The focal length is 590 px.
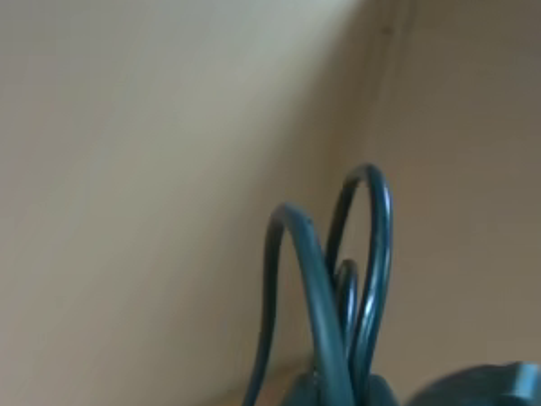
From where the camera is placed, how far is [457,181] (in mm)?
922

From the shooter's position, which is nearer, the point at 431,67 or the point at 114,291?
the point at 114,291

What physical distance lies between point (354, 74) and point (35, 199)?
55.1cm

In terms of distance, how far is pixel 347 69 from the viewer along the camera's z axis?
37.93 inches

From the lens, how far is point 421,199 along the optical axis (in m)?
0.976

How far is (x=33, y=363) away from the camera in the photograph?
0.738 metres

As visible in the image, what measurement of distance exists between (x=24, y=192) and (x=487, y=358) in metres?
0.711

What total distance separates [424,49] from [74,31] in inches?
21.97

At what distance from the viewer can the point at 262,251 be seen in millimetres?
971

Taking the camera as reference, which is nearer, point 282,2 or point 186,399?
point 282,2

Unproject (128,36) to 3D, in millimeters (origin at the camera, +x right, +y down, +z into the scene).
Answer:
(-155, -186, 674)

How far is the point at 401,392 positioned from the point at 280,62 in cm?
62.1

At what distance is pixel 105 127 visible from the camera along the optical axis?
0.695 metres

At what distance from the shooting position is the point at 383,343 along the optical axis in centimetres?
106.5

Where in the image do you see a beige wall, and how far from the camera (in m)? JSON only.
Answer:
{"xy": [38, 141], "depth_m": 0.645}

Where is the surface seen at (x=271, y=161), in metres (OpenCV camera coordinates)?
(0.004, -0.064, 0.911)

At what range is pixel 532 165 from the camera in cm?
82.8

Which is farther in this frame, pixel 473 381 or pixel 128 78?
pixel 128 78
